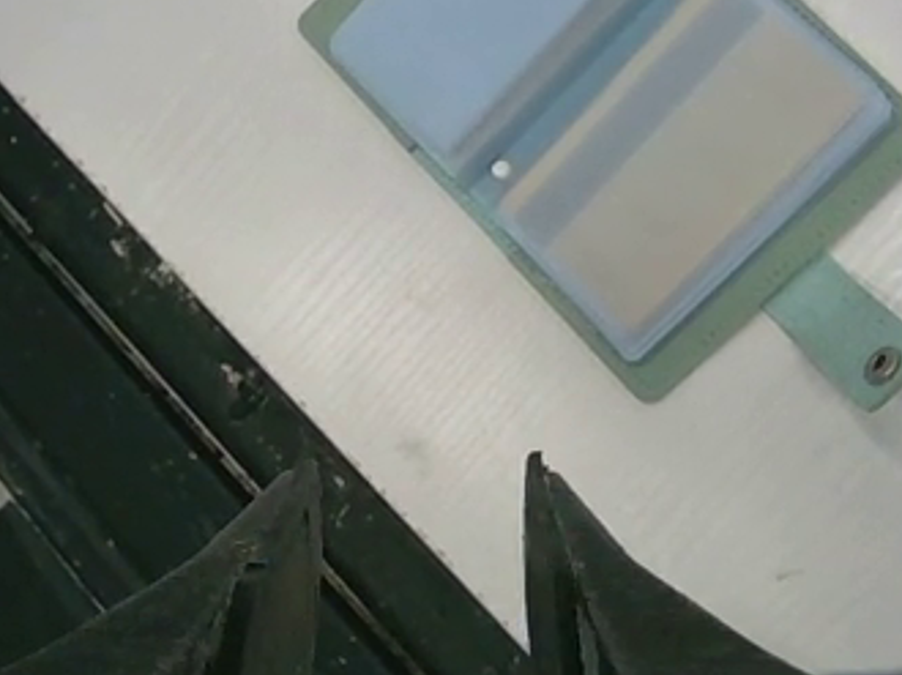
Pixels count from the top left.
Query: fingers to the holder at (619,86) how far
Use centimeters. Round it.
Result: About 18 cm.
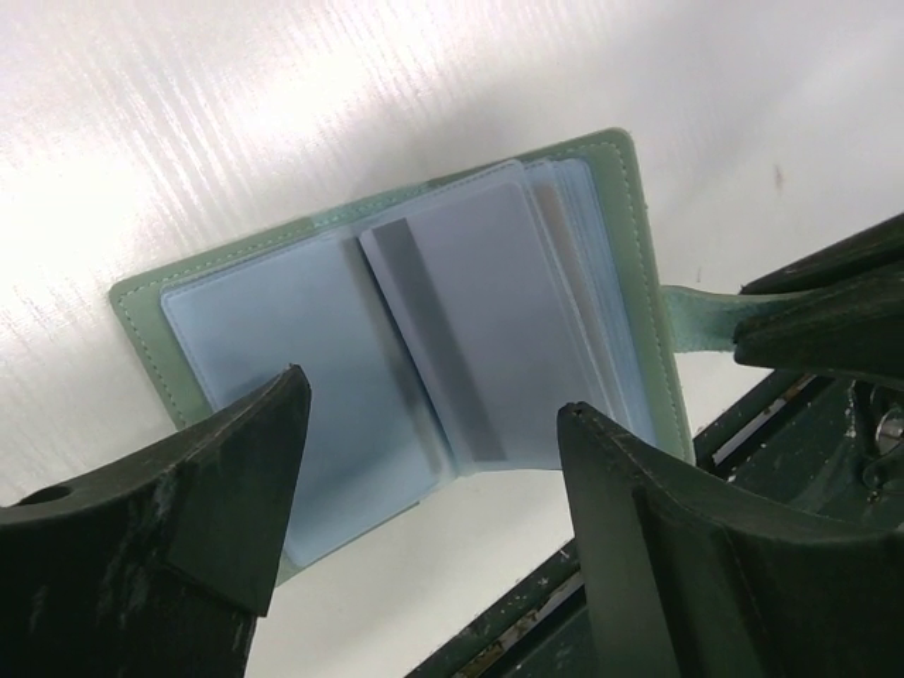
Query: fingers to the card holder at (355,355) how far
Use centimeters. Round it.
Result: About 4 cm.
